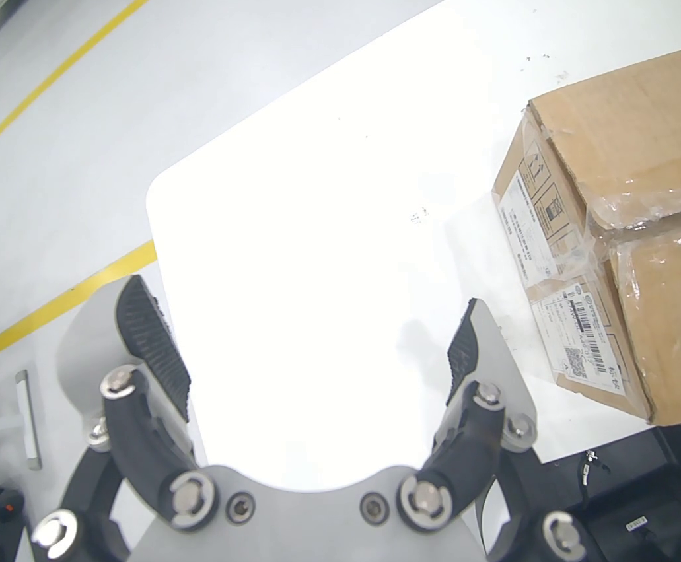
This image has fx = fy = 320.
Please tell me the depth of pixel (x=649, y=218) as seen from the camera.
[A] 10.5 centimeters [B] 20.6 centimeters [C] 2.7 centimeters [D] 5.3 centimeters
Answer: [B] 20.6 centimeters
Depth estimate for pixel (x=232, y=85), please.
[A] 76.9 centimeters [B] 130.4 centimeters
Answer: [B] 130.4 centimeters
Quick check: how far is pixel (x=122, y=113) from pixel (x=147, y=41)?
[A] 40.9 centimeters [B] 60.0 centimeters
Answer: [A] 40.9 centimeters
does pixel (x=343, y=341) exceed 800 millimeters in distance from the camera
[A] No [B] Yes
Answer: [A] No
